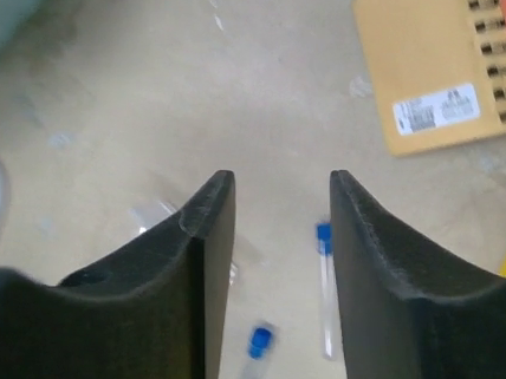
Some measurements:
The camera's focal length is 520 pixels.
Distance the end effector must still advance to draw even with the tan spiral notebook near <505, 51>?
11.9 cm
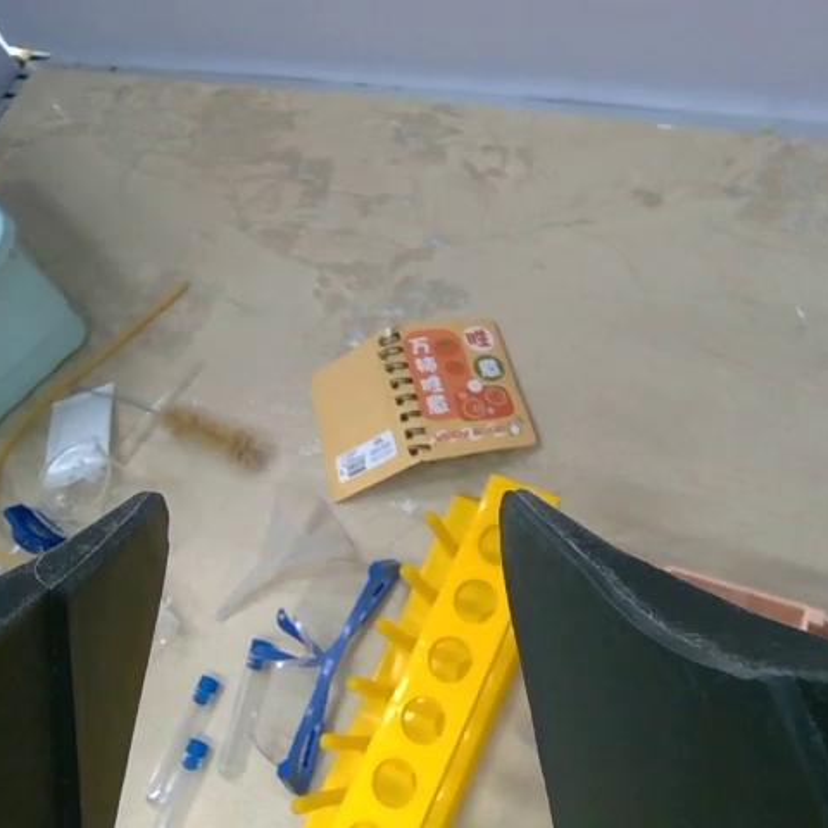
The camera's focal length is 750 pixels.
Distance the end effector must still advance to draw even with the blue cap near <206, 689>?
8.9 cm
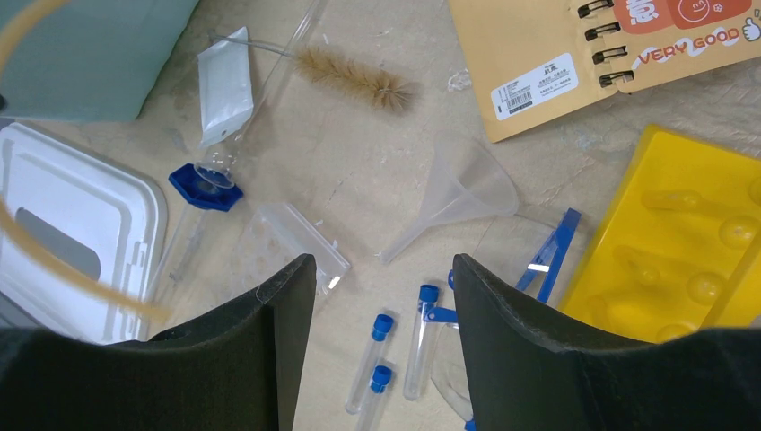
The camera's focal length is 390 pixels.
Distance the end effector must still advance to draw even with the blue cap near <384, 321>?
3.7 cm
